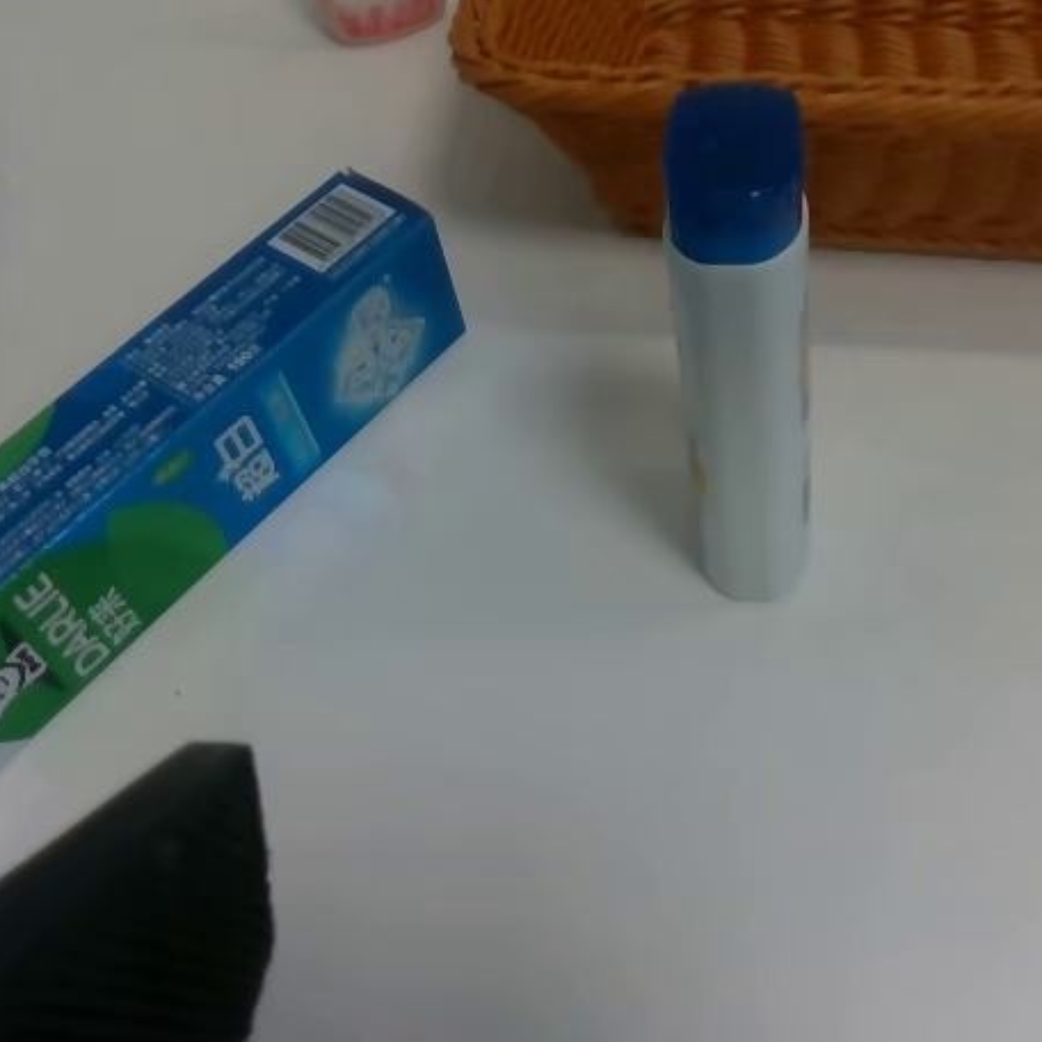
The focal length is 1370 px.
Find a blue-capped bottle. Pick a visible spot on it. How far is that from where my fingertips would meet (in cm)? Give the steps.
Where the fingertips would meet: pixel (766, 855), depth ~ 12.0 cm
Blue-capped bottle: pixel (741, 357), depth ~ 33.1 cm
Forward = object depth - fingertip depth = 33.1 - 12.0 = 21.1 cm
Right of the fingertips ~ 0.2 cm
Down from the fingertips ~ -6.6 cm
Straight-line distance = sqrt(forward**2 + right**2 + down**2) = sqrt(21.1**2 + 0.2**2 + (-6.6)**2) = 22.1 cm
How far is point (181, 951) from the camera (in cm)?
10.2
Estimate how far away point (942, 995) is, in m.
0.335
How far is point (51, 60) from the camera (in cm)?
61.5
